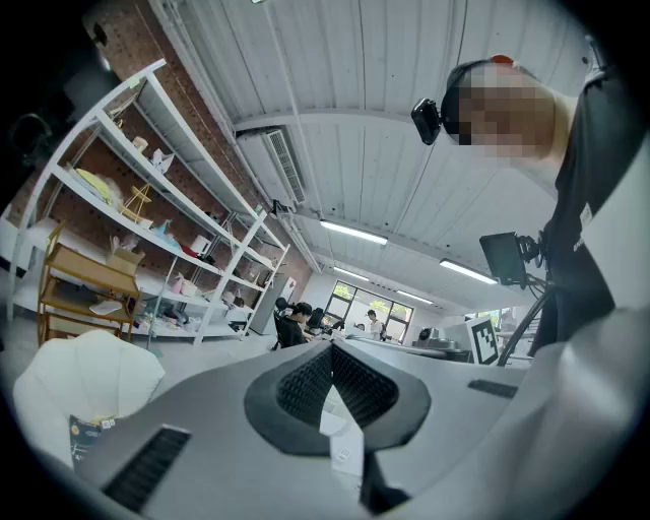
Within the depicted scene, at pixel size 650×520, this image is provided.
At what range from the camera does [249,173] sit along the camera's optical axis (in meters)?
2.030

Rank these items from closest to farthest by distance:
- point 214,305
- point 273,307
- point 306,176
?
point 214,305
point 306,176
point 273,307

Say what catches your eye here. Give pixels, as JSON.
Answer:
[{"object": "white seat", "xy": [81, 376]}, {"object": "book", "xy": [86, 435]}]

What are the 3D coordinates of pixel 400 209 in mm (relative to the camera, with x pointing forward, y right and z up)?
(2194, 1136, 828)

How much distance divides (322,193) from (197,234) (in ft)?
6.753

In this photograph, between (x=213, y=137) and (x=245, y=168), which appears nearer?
(x=213, y=137)

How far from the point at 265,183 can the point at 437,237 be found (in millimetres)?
3081

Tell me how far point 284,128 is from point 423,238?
279.5 centimetres

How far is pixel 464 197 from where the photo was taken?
1459 millimetres

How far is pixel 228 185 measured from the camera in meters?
1.342

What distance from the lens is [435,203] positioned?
5.821 ft

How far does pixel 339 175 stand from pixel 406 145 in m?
1.013

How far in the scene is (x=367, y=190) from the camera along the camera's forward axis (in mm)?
2131

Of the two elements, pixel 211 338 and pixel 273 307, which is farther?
pixel 273 307

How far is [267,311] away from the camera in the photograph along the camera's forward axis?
3305mm

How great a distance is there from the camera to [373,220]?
2.718m

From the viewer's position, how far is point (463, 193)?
4.666 feet

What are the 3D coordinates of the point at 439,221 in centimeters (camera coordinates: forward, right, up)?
(201.1, 170.4, 62.6)
